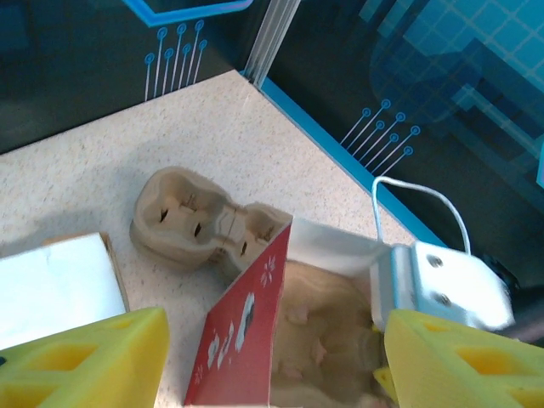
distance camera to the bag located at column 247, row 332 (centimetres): 23.1
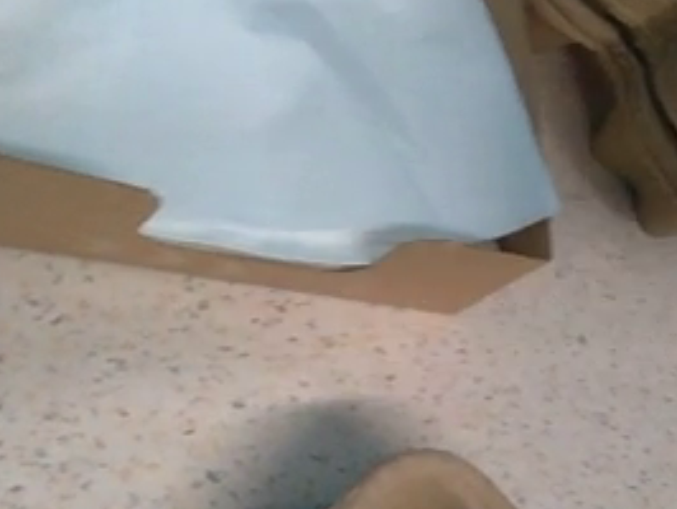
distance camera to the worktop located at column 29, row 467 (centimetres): 28.8
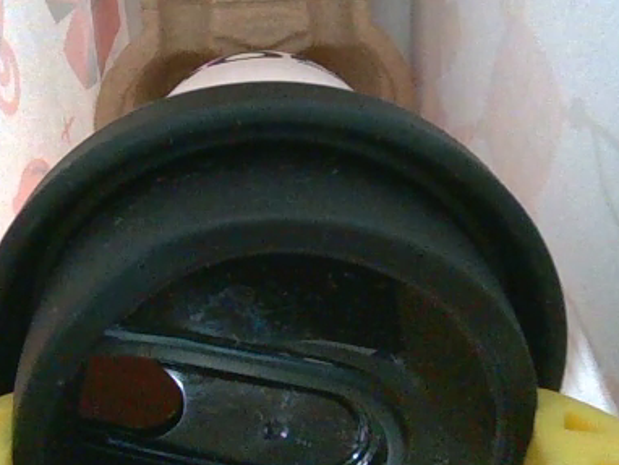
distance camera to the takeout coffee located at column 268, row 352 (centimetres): 7.7
